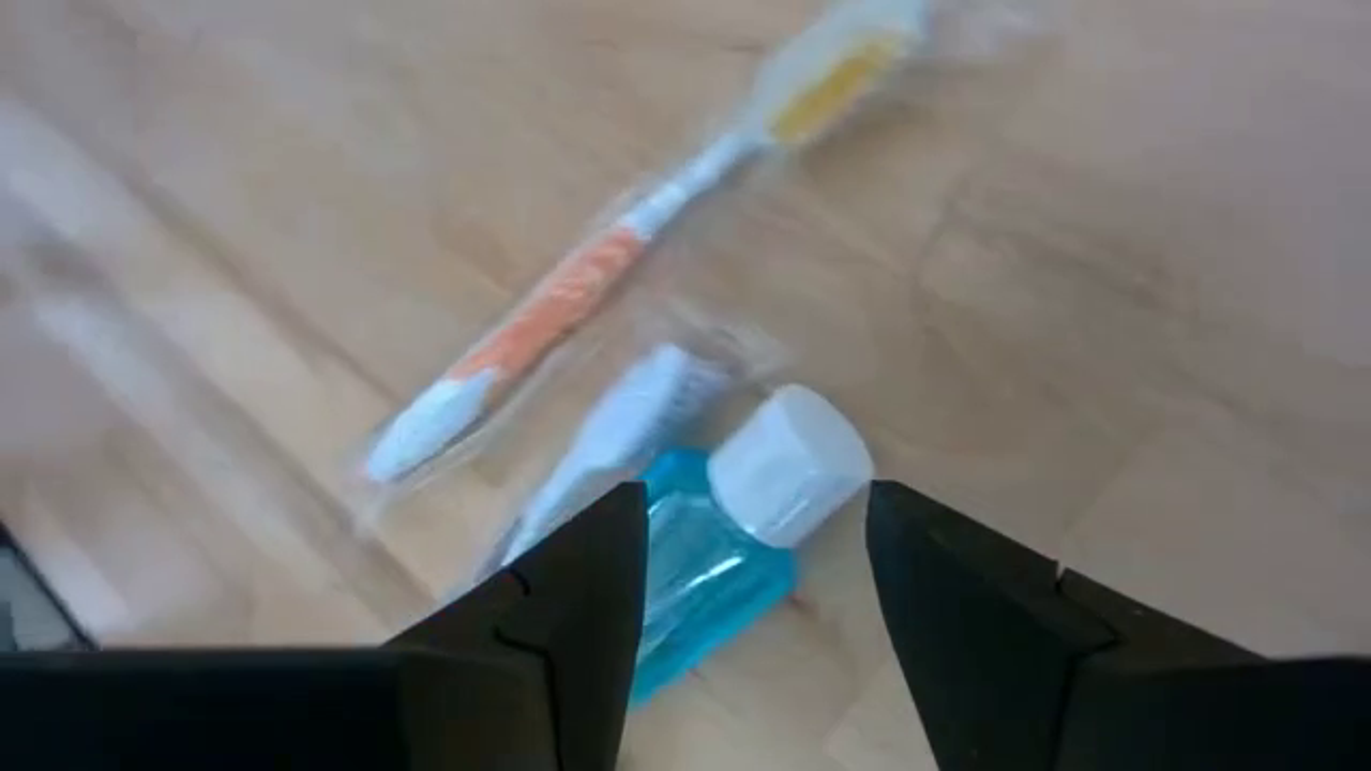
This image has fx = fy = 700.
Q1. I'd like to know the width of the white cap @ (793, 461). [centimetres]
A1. 2.9 centimetres

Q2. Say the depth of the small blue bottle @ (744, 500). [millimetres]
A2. 134 millimetres

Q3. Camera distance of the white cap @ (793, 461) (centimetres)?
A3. 13.0 centimetres

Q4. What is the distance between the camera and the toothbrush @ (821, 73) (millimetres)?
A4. 126 millimetres

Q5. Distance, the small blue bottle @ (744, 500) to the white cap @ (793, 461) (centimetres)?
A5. 1.3 centimetres

